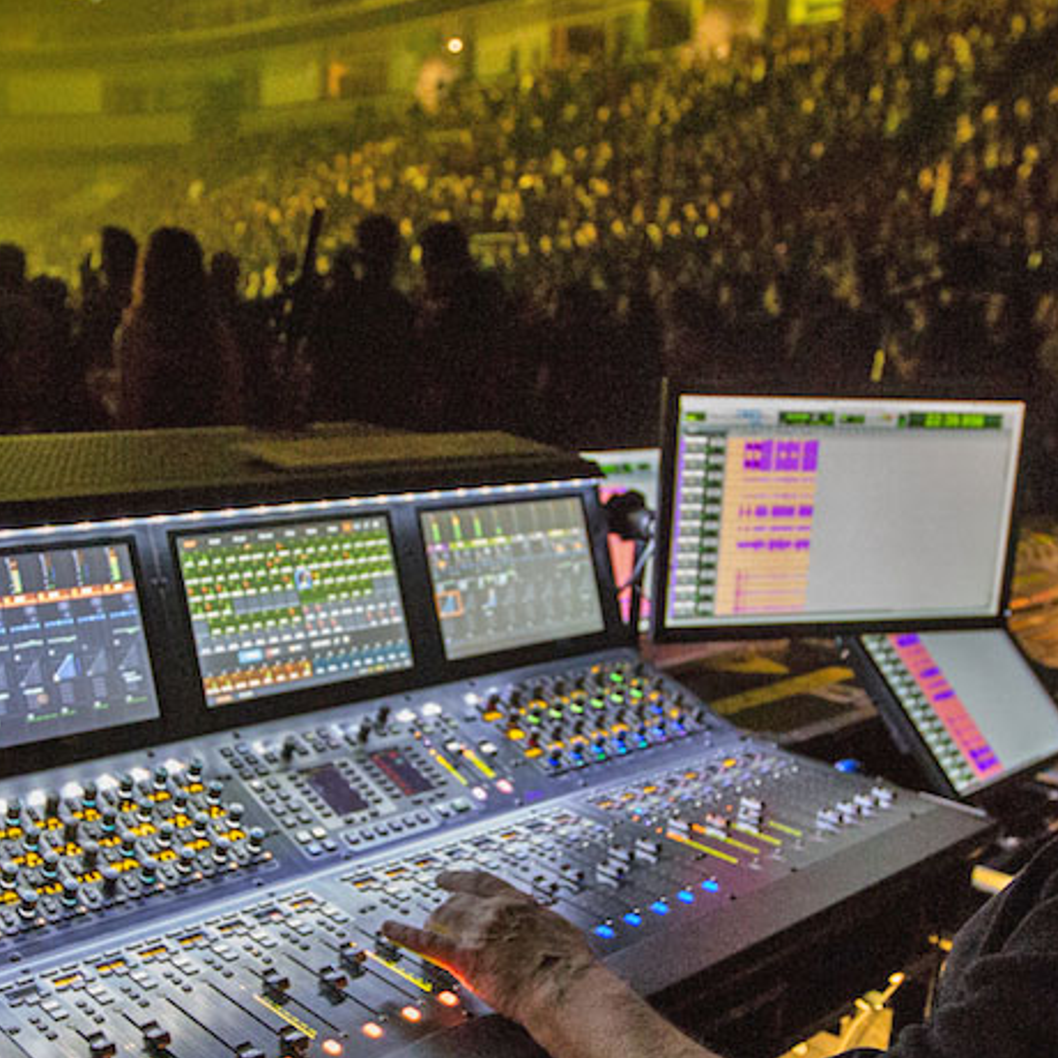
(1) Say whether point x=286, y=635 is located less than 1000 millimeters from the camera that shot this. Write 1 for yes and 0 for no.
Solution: 0
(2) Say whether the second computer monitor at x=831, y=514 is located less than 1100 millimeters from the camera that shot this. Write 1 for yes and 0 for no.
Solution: 0
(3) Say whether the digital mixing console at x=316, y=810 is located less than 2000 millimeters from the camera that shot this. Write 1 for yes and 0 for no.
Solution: 1
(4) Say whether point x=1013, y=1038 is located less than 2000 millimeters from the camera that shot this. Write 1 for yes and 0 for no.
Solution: 1
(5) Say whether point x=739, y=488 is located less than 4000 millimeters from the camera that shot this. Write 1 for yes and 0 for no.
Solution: 1
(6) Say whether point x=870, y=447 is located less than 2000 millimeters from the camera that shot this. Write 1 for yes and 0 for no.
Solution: 1
